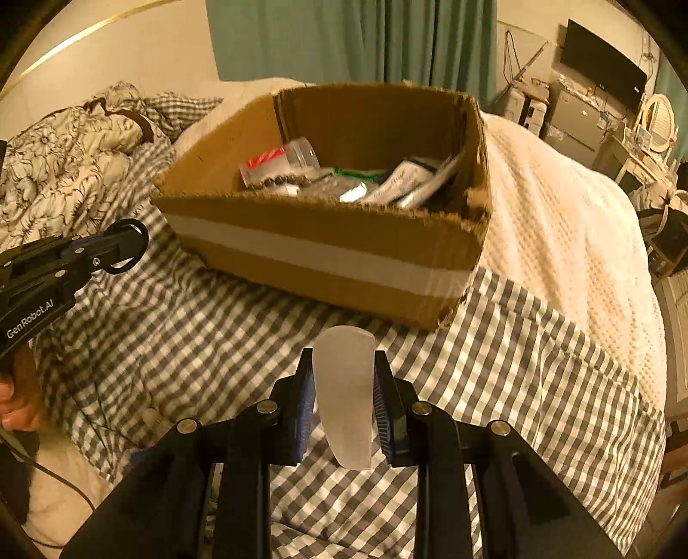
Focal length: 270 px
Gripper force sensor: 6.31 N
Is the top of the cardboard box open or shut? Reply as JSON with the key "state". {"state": "open"}
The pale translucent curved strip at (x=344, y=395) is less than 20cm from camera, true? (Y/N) Y
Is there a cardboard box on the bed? Yes, there is.
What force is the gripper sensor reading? 6.31 N
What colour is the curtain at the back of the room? Green
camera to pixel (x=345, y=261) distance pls 15.7cm
